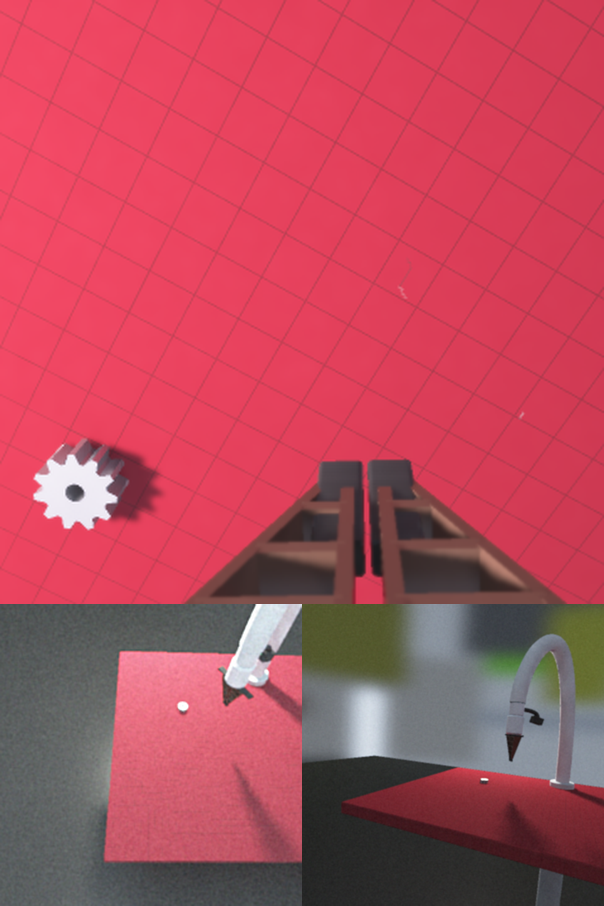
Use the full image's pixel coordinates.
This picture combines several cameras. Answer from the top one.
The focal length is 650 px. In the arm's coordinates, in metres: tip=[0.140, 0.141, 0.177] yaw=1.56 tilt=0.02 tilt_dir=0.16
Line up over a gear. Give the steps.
Gear: at (81, 484)
Where the gripper would land: (359, 332)
Gap right in the picture ≈ -0.106 m
Gap up in the picture ≈ -0.052 m
Picture right, in the arm's axes = (cos(yaw), sin(yaw)) = (cos(1.56), sin(1.56)) = (0.011, 1.000)
Picture up, in the arm's axes = (-sin(yaw), cos(yaw)) = (-1.000, 0.011)
Move = gap right * picture right + gap up * picture up = -0.106 * (0.011, 1.000) + (-0.052) * (-1.000, 0.011) = (0.051, -0.107) m
Target = tip + move = (0.140, 0.141) + (0.051, -0.107) = (0.191, 0.034) m
Distance to move = sqrt(0.051^2 + (-0.107)^2) = 0.119 m
Lined up before moving (within 0.02 m)? 0.119 >= 0.02, so no
